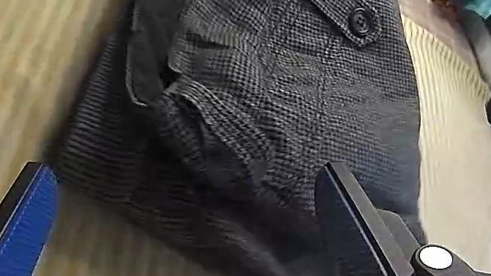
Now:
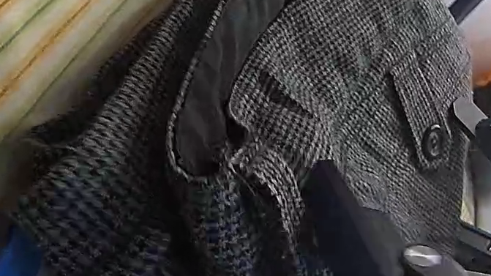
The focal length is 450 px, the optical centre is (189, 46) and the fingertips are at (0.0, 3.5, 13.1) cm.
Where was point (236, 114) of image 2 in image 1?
[175, 67]
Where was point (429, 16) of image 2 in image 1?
out of view
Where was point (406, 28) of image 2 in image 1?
out of view
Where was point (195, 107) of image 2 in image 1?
[139, 72]
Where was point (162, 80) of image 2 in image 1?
[116, 66]
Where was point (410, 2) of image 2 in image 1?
out of view
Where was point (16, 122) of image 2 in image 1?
[50, 125]
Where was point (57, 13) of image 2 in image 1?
[48, 53]
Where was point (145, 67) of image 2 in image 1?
[103, 64]
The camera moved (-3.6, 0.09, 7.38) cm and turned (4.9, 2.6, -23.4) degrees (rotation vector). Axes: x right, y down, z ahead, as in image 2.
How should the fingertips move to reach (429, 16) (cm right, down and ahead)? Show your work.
Same point in image 1: out of view, so can't triangulate
Estimated depth ≈ 20.0 cm
Right of the camera ≈ 11.9 cm
Down from the camera ≈ -1.5 cm
Offset = (right, down, depth) - fingertips = (11.9, -1.5, 20.0) - (0.0, 3.5, 13.1) = (11.9, -5.0, 6.9) cm
Between the fingers? no
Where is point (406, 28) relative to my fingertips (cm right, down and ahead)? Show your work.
Same point in image 1: out of view, so can't triangulate
Estimated depth ≈ 18.9 cm
Right of the camera ≈ 9.9 cm
Down from the camera ≈ -0.8 cm
Offset = (right, down, depth) - fingertips = (9.9, -0.8, 18.9) - (0.0, 3.5, 13.1) = (9.9, -4.3, 5.8) cm
Between the fingers? no
